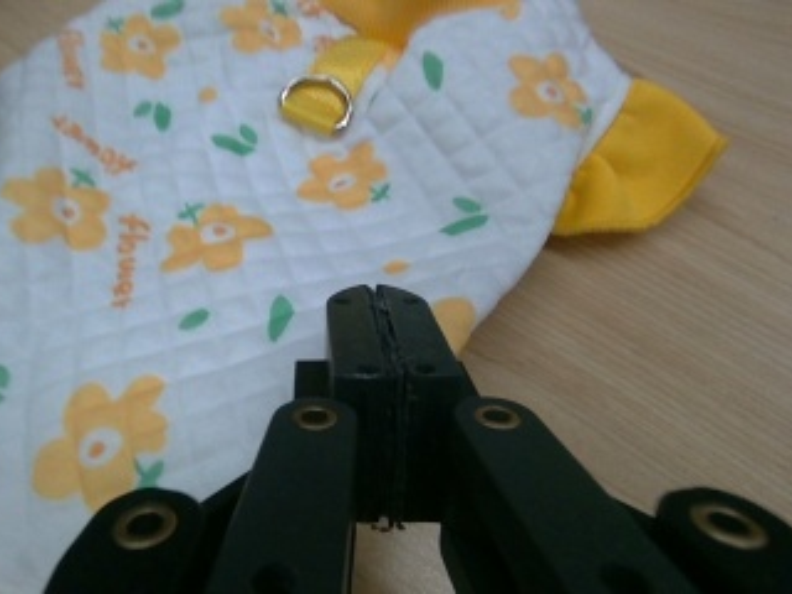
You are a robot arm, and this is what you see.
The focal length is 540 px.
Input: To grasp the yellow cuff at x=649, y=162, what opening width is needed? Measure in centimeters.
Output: 3 cm
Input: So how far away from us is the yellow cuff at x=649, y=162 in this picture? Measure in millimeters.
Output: 167 mm
